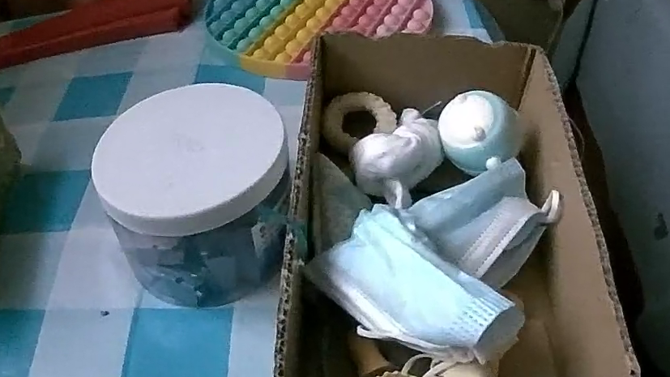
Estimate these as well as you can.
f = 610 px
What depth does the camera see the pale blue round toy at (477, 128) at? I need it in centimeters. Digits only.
30.2

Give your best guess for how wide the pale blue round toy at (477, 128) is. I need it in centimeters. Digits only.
4.4

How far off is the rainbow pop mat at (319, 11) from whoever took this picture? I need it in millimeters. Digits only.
454

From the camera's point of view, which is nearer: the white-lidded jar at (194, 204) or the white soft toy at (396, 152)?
white-lidded jar

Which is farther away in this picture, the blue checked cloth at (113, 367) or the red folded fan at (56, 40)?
red folded fan

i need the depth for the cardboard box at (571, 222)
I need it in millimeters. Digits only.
273

